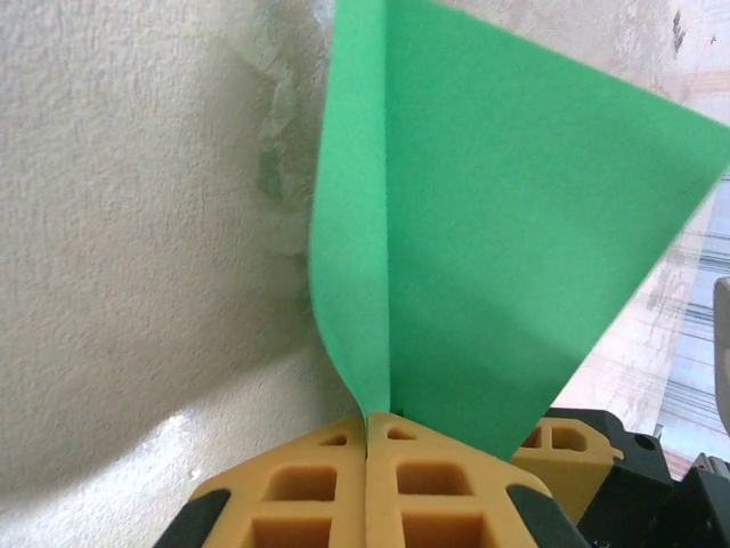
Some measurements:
The distance from the camera to the point at 342,293 is 95 millimetres.
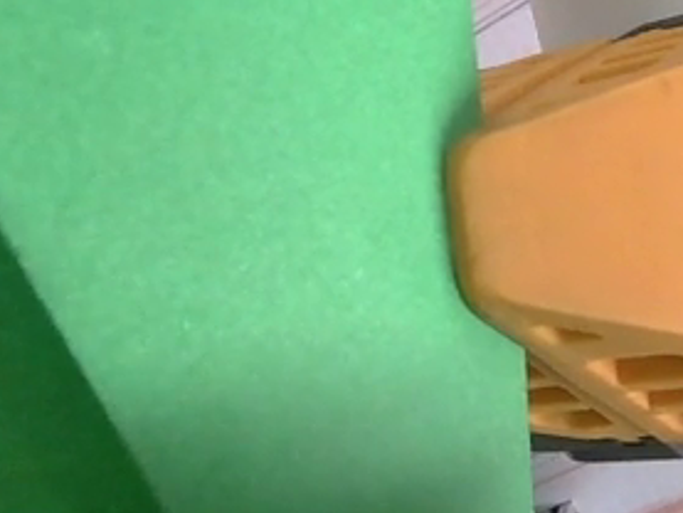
The distance from the camera to the point at 326,287 is 79 millimetres.
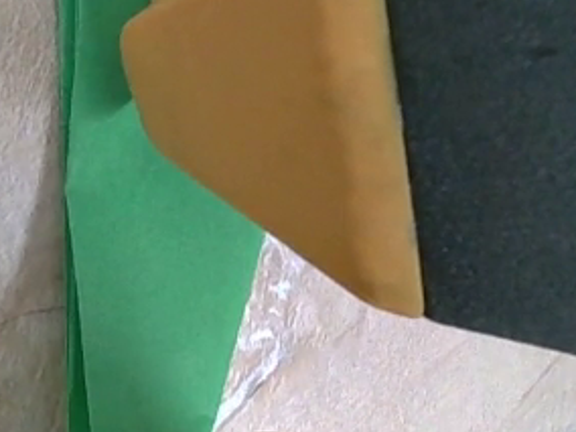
The distance from the camera to the point at 132,374 is 104 millimetres.
